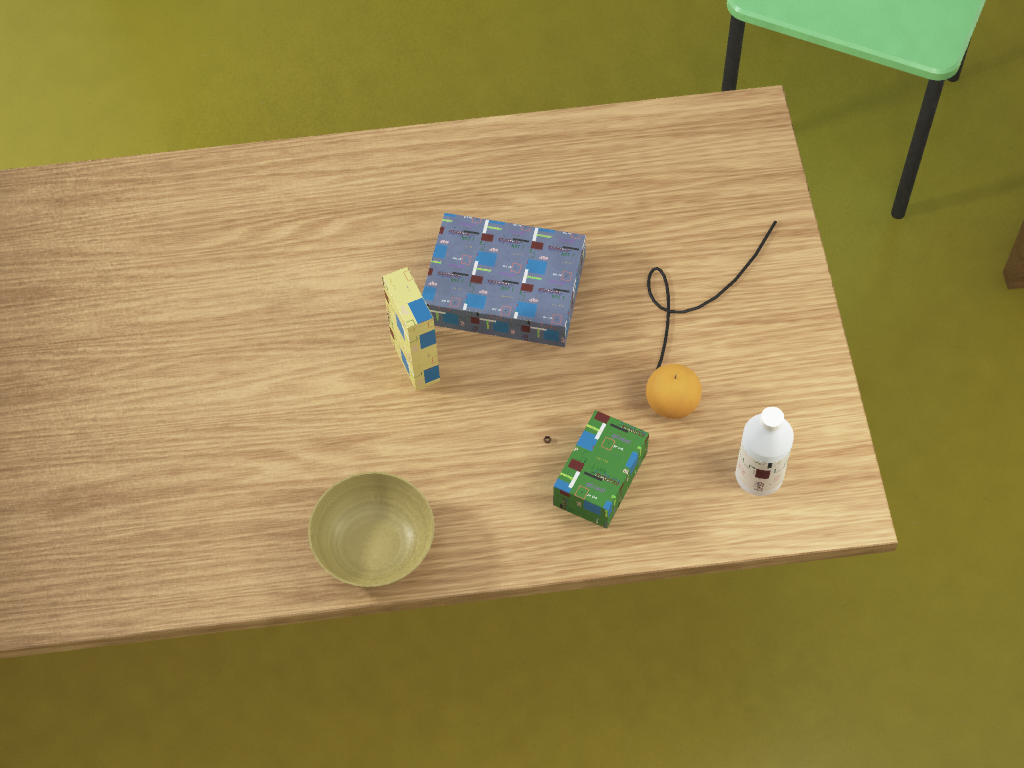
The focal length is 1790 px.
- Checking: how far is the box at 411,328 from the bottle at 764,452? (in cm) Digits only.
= 51
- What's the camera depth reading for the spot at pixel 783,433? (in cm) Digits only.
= 239
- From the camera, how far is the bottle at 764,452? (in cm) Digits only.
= 240
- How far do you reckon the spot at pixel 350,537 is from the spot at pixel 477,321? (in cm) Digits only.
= 38
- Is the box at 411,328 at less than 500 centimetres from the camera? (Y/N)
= Y.
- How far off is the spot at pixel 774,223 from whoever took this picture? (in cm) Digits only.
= 272
